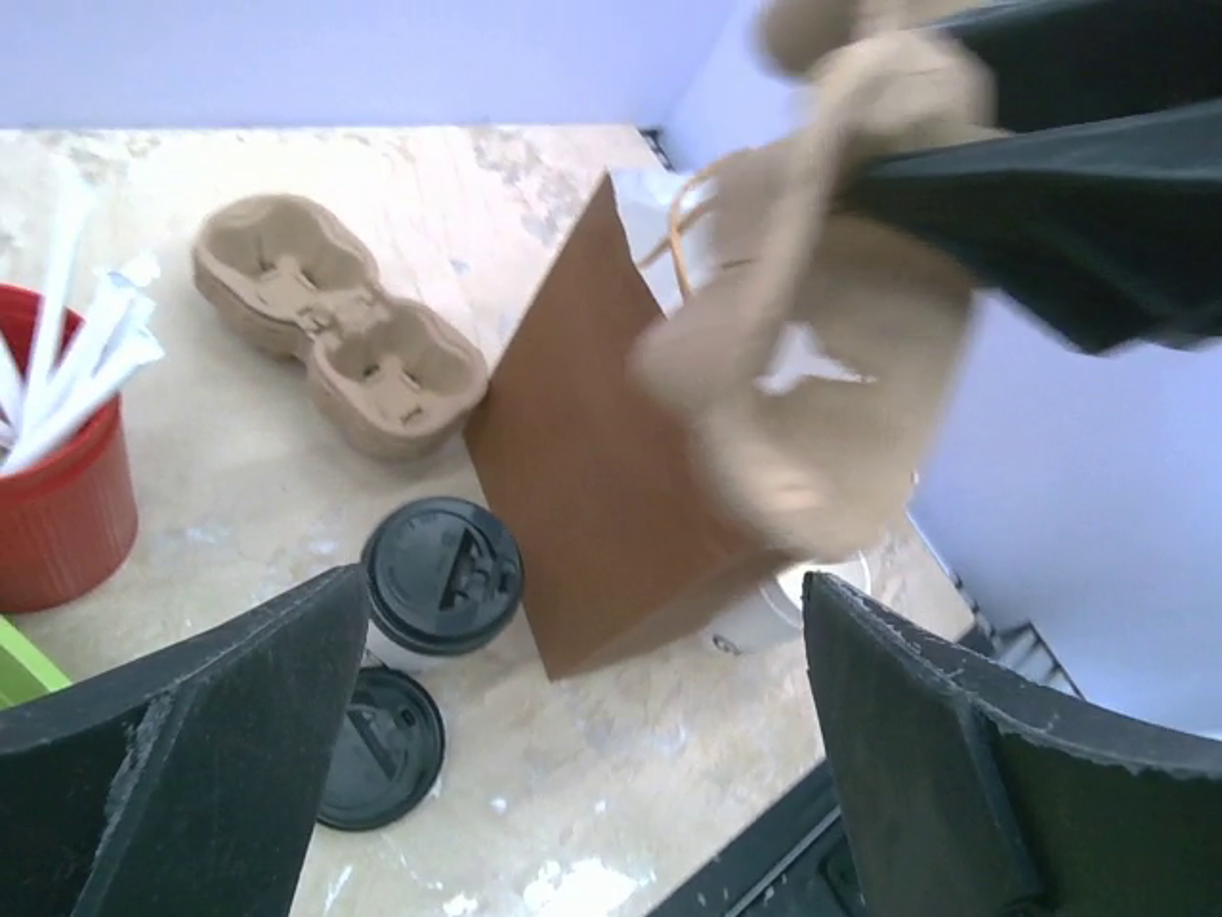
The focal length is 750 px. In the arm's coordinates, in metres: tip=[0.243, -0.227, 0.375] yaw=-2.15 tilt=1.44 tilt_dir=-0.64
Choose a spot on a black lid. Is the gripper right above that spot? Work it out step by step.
Black lid: pixel (388, 755)
Going straight down, the gripper lands at: (343, 823)
Gap right in the picture ≈ 0.019 m
Gap up in the picture ≈ 0.039 m
Picture right, in the arm's axes = (cos(yaw), sin(yaw)) = (cos(-2.15), sin(-2.15)) = (-0.547, -0.837)
Picture up, in the arm's axes = (-sin(yaw), cos(yaw)) = (0.837, -0.547)
Move = gap right × picture right + gap up × picture up = 0.019 × (-0.547, -0.837) + 0.039 × (0.837, -0.547) = (0.022, -0.037) m
Goal = tip + move = (0.243, -0.227) + (0.022, -0.037) = (0.265, -0.264) m
Length of the move = √(0.022² + (-0.037)²) = 0.043 m
Lined up (within 0.02 m)? 0.043 ≥ 0.02, so no
